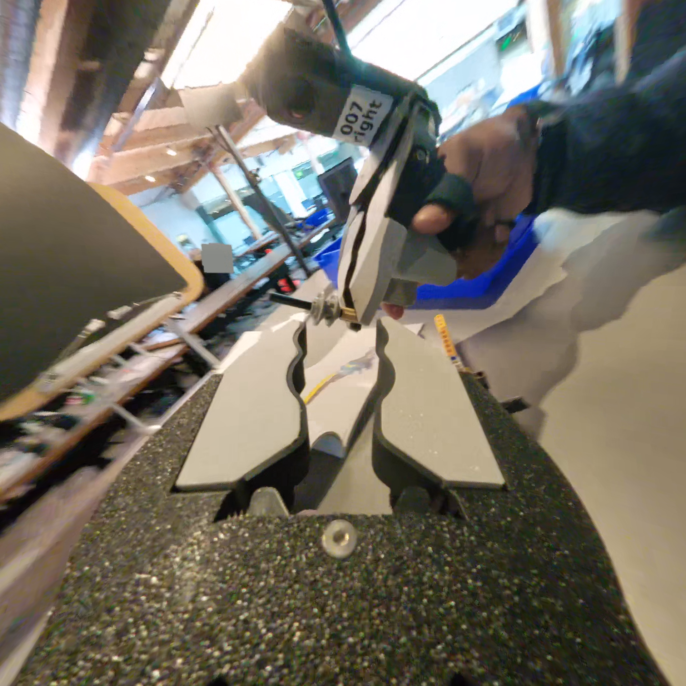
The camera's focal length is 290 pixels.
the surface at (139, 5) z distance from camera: 216.0 cm
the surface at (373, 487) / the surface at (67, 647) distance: 19.3 cm
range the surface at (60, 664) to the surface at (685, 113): 39.4 cm
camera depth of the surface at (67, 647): 4.1 cm
